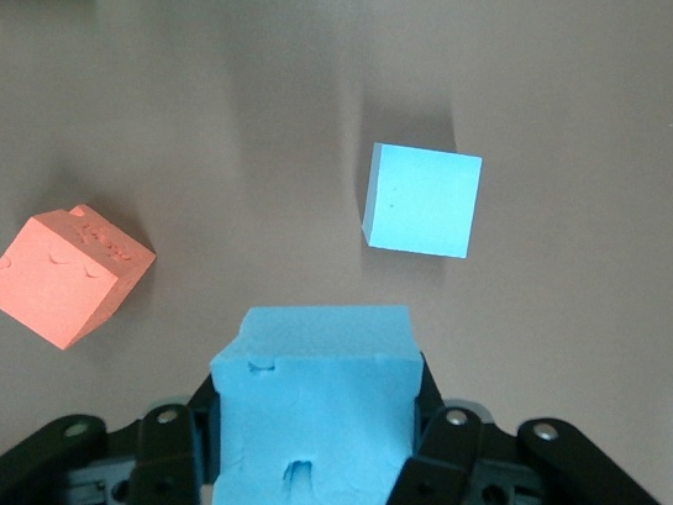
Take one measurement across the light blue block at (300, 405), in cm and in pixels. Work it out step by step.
Physical size: about 5.3 cm
Endpoints: (220, 405), (418, 405)
Size in the image = 418 - 220 = 198 px
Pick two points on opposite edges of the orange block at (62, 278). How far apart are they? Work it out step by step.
Physical size: about 8.0 cm
Endpoints: (28, 326), (105, 220)
Size in the image = sqrt((105 - 28)^2 + (326 - 220)^2) = 131 px
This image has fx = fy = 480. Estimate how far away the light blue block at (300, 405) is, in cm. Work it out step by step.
Distance from the camera = focal length * physical size / size in the image = 480 * 5.3 / 198 = 12.8 cm
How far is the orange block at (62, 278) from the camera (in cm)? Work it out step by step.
Distance from the camera = focal length * physical size / size in the image = 480 * 8.0 / 131 = 29.3 cm
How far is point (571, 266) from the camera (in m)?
0.35
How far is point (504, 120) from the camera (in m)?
0.34
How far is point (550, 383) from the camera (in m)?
0.37
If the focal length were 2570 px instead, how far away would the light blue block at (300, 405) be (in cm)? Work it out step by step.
Distance from the camera = focal length * physical size / size in the image = 2570 * 5.3 / 198 = 68.8 cm
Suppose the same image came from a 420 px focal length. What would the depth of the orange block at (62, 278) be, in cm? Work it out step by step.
Distance from the camera = focal length * physical size / size in the image = 420 * 8.0 / 131 = 25.6 cm
